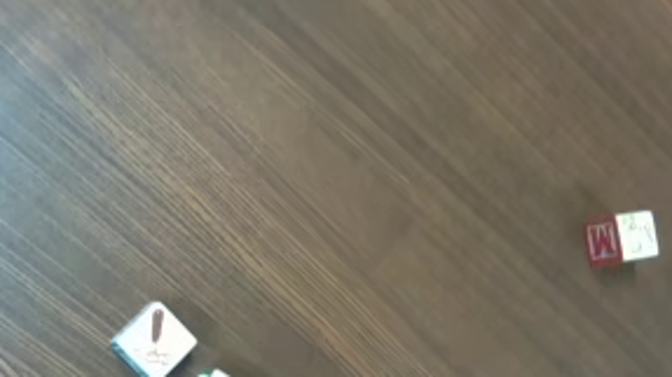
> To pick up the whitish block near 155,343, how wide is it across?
Approx. 1.2 inches.
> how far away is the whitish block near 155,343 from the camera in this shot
Approx. 15.0 inches.
